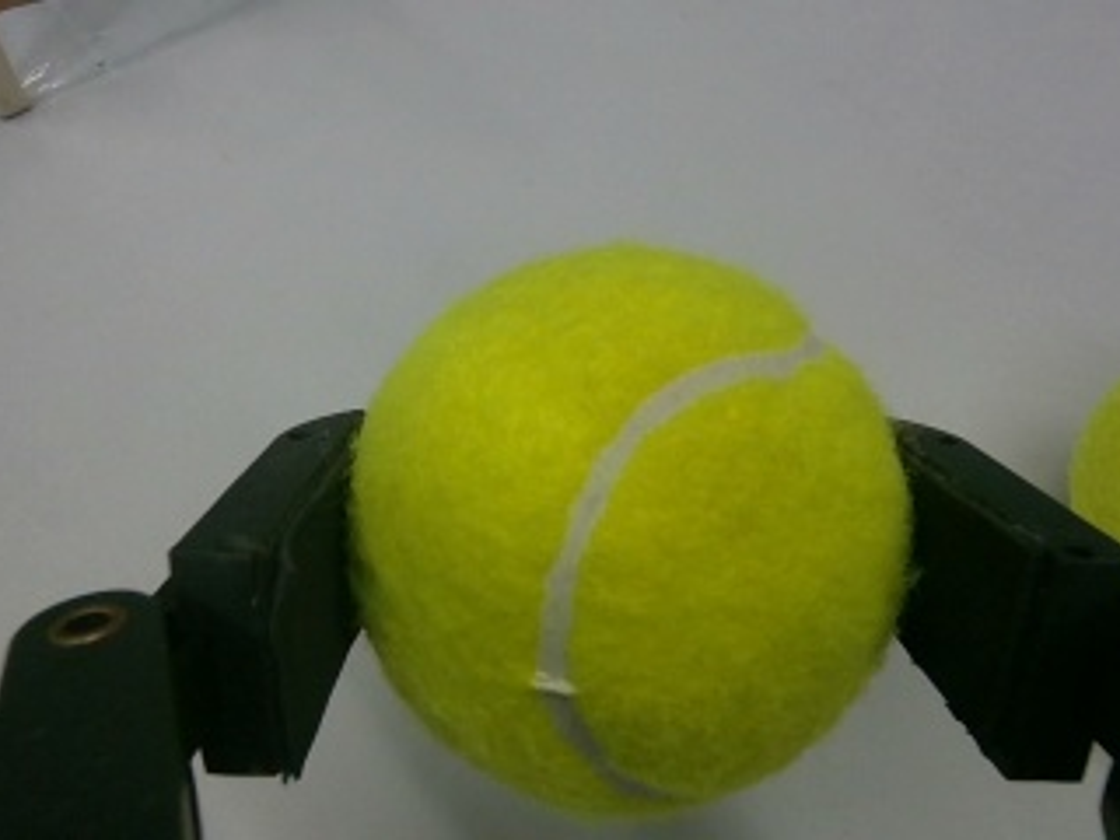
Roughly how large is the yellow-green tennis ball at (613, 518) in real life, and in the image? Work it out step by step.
Actual size: about 5.8 cm
Edges: (427, 332), (825, 730)
Apparent size = sqrt((825 - 427)^2 + (730 - 332)^2) = 563 px
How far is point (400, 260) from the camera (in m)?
0.21
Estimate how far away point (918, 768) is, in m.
0.15
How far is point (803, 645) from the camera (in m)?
0.07
